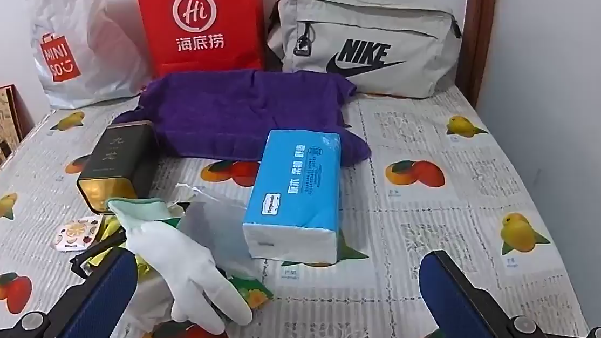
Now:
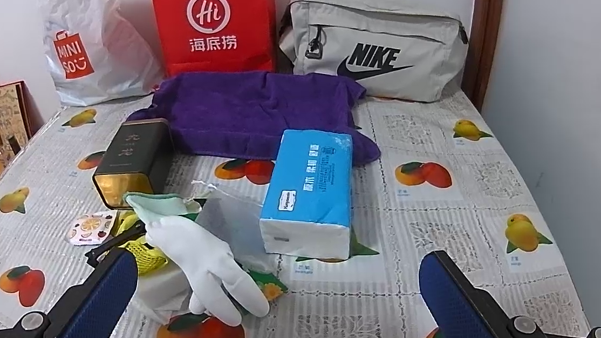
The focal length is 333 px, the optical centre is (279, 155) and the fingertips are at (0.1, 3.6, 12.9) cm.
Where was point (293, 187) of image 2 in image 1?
[278, 189]
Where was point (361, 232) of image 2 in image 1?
[350, 235]
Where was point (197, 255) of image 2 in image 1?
[178, 263]
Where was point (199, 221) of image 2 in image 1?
[181, 226]
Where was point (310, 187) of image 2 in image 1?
[295, 190]
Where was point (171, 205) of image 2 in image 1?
[154, 210]
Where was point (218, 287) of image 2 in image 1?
[200, 295]
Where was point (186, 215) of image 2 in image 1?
[168, 221]
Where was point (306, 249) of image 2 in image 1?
[292, 254]
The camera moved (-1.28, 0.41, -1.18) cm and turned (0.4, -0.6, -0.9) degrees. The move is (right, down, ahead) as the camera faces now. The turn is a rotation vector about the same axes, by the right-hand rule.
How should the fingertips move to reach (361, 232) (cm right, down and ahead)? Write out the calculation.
In image 1: (350, 235)
Lens distortion: small
Without the rotation = (350, 235) rotated by (-0.4, 0.6, 0.9) degrees = (352, 239)
Parallax in x = 352 − 361 = -9 px, too small to triangulate
Estimated depth ≈ 36.1 cm
Right of the camera ≈ 9.2 cm
Down from the camera ≈ 8.7 cm
From the fingertips = (right, down, depth) − fingertips = (9.2, 8.7, 36.1) − (0.1, 3.6, 12.9) = (9.1, 5.1, 23.2) cm
Would closing now pinch that exact spot? no
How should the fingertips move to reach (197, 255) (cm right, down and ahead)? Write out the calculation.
In image 1: (178, 263)
Lens distortion: too large to triangulate
Estimated depth ≈ 27.0 cm
Right of the camera ≈ -7.0 cm
Down from the camera ≈ 8.6 cm
From the fingertips = (right, down, depth) − fingertips = (-7.0, 8.6, 27.0) − (0.1, 3.6, 12.9) = (-7.1, 5.0, 14.1) cm
Would closing now pinch that exact spot? no
